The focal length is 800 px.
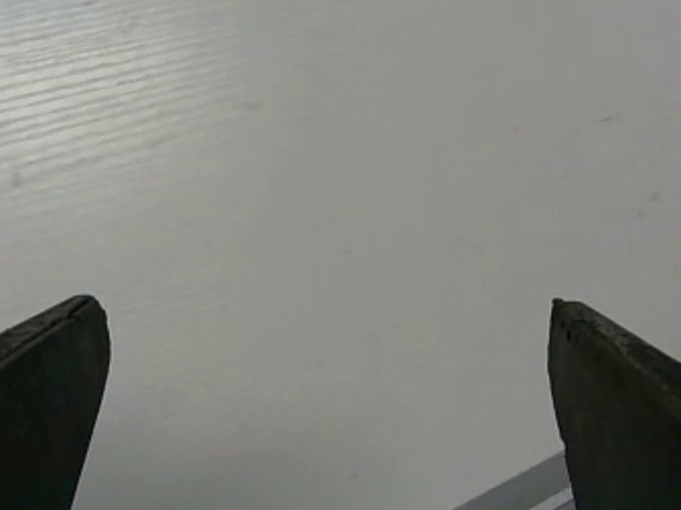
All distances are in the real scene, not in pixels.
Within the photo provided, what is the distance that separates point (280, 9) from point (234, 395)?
0.173 metres

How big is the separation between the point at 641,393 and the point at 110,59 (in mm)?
280

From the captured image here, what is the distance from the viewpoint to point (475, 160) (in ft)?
1.293

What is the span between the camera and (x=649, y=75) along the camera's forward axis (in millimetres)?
443

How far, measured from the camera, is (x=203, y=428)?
33.5cm

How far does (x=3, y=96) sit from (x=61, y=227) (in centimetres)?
5.6

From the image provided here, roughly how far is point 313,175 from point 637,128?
0.197 m

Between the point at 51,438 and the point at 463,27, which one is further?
the point at 463,27

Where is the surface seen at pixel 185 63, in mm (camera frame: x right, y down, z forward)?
(-66, -82, 338)

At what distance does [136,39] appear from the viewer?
331 millimetres

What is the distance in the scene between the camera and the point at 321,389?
1.171ft

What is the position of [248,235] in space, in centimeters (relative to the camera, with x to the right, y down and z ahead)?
(-4.0, -0.9, 34.7)

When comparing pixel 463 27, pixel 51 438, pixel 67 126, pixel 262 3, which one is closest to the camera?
pixel 51 438

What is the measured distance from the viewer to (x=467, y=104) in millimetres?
394

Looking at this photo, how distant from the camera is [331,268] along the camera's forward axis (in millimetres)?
361

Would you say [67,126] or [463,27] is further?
[463,27]

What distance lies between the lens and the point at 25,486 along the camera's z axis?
11.5 centimetres

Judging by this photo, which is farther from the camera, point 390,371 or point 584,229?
point 584,229

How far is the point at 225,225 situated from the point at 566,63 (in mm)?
207

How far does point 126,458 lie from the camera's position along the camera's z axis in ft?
1.058

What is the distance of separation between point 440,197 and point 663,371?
0.284 meters

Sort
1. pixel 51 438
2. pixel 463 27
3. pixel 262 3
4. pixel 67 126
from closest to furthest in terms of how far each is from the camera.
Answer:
pixel 51 438
pixel 67 126
pixel 262 3
pixel 463 27

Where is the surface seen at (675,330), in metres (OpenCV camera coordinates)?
(0.187, 0.042, 0.442)
